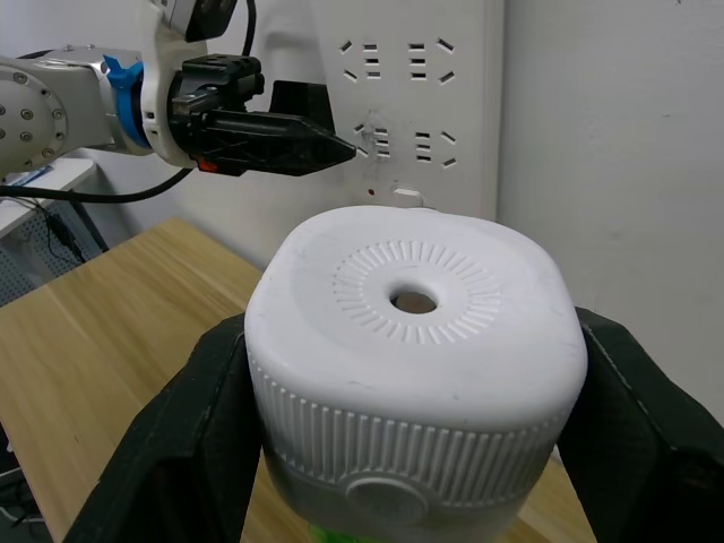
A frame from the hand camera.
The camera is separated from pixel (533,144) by 212 millimetres.
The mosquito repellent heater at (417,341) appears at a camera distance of 70 millimetres.
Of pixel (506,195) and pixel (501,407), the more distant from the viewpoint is pixel (506,195).
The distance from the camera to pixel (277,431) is 71 millimetres.
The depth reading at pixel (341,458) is 66 millimetres.
